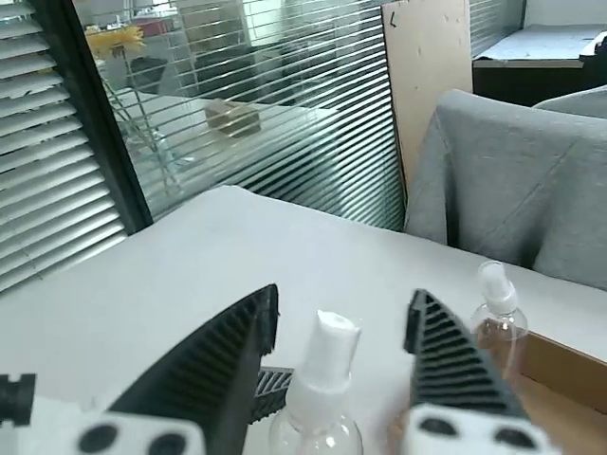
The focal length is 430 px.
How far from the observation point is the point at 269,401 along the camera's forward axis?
0.19m

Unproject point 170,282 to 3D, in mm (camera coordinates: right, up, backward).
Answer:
(-192, -74, -576)

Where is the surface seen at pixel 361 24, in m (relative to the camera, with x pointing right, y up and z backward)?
(0.116, 0.481, -1.012)

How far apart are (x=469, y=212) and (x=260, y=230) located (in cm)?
30.3

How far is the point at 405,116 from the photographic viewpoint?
0.98 m

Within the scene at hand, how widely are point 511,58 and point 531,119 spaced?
91.0 centimetres

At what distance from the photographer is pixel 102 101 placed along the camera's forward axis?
2.010 feet

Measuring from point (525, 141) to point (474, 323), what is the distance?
22.6 centimetres

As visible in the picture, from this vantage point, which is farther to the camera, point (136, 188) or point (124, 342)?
point (136, 188)

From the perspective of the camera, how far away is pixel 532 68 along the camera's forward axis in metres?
1.20

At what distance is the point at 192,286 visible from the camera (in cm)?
56.4

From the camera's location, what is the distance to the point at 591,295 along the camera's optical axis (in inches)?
18.63

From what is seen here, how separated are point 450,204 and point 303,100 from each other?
491mm

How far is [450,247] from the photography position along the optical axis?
1.884 ft

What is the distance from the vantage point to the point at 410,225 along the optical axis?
2.041ft

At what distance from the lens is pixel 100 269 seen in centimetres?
62.1

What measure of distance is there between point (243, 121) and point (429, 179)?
42.8 centimetres

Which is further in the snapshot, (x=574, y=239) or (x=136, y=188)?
(x=136, y=188)

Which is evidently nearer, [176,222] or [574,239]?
[574,239]

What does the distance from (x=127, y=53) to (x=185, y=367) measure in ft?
2.23

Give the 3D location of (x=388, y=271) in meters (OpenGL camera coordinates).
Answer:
(0.096, -0.056, -0.545)
